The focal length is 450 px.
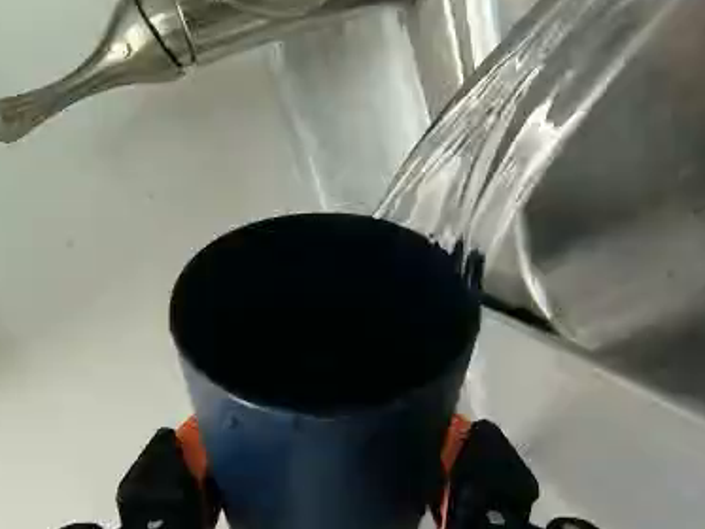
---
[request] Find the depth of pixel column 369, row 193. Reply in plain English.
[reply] Approximately 40.9cm.
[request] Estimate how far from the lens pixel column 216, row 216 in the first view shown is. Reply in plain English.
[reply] Around 39.7cm.
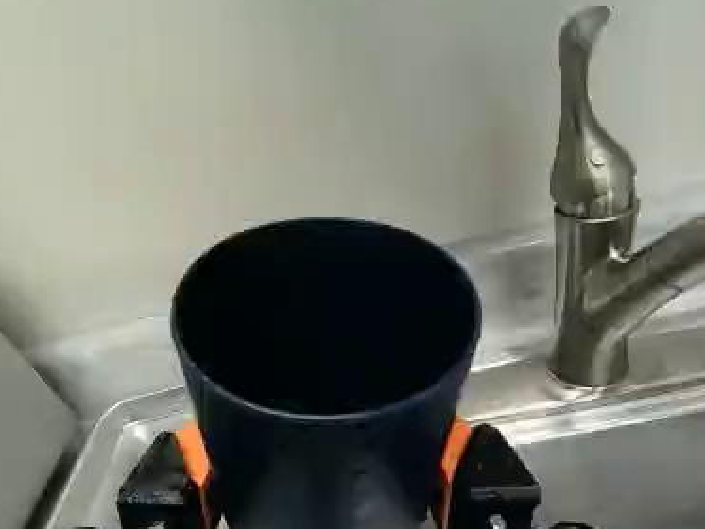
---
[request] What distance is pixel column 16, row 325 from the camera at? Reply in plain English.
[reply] It's about 44.5cm away.
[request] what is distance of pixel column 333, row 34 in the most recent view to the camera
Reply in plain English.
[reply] Around 34.9cm.
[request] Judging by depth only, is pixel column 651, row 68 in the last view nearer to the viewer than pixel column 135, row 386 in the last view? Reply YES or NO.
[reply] YES
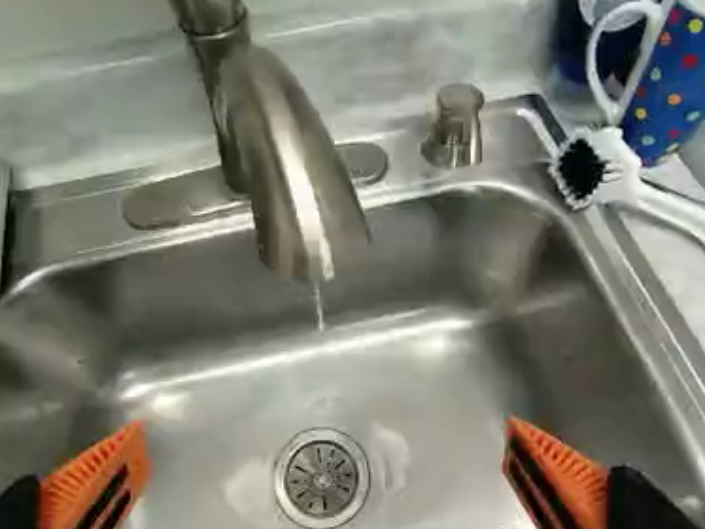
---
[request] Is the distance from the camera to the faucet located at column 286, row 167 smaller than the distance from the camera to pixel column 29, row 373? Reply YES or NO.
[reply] YES
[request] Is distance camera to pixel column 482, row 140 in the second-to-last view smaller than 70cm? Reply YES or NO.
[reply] YES
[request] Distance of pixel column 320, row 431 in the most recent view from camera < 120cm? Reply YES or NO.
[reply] YES
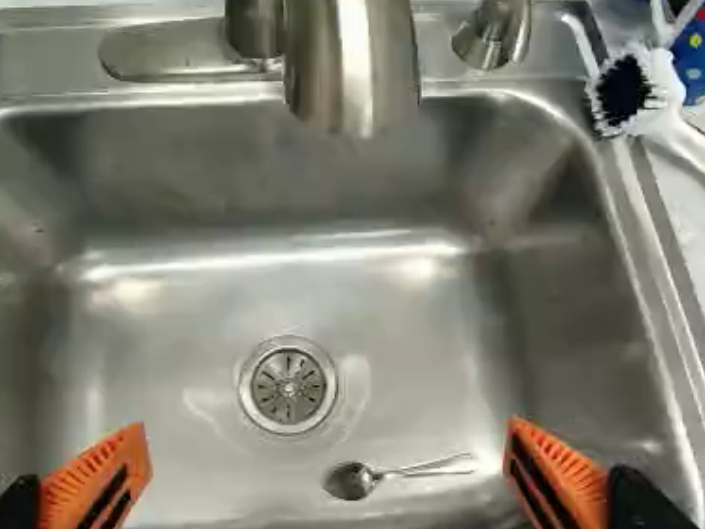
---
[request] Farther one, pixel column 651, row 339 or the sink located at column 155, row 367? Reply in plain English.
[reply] The sink located at column 155, row 367 is further away.
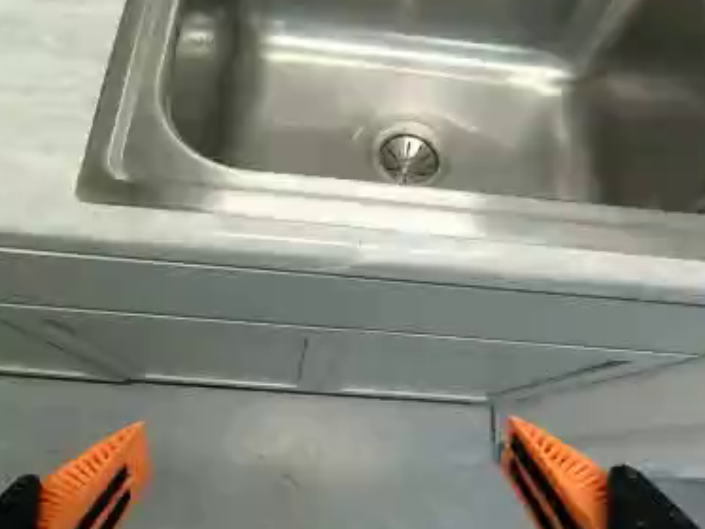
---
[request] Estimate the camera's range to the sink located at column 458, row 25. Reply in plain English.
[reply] 68.9cm or so.
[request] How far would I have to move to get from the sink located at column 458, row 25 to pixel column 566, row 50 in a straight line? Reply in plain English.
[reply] 15.7cm
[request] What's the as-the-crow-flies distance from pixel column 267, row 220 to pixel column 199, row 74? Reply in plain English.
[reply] It's about 21.3cm.
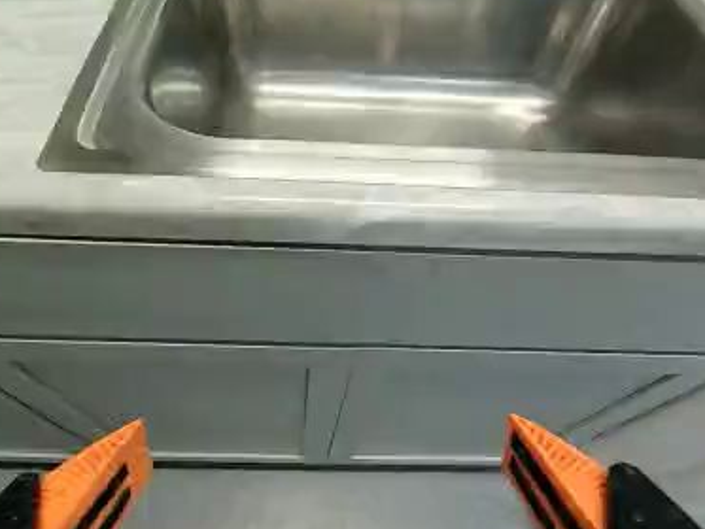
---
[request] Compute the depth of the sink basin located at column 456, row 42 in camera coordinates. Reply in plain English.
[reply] Close to 69.9cm.
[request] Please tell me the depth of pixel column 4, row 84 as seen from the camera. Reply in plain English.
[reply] 35.9cm or so.
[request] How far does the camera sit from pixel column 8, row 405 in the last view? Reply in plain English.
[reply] It's about 60.4cm away.
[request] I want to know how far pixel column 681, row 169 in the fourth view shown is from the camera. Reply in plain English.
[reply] I'd estimate 40.7cm.
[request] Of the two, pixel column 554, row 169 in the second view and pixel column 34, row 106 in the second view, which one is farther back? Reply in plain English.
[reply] Pixel column 34, row 106 in the second view lies farther out.
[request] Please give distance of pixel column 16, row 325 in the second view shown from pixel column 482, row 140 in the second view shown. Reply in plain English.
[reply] Somewhere around 48.8cm.
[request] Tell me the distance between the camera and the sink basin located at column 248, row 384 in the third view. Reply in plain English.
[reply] The depth is 54.4cm.
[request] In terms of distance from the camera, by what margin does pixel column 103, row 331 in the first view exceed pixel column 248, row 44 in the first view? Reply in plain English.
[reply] Around 10.2cm deeper.
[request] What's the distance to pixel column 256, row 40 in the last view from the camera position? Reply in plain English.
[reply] Somewhere near 66.9cm.
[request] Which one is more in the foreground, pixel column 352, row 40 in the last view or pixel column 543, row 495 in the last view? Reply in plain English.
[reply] Pixel column 543, row 495 in the last view.
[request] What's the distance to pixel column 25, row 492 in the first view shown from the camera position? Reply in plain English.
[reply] It's roughly 38.4cm from the lens.
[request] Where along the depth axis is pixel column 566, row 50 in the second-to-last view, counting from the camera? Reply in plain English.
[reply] The camera is 70.0cm from pixel column 566, row 50 in the second-to-last view.
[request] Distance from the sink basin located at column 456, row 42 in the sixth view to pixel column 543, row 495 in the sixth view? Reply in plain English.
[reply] The distance is about 68.0cm.
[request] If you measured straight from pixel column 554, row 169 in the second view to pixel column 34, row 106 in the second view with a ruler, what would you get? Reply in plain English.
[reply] Just about 38.3cm.
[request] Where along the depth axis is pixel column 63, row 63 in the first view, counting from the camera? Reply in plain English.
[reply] Around 33.9cm.
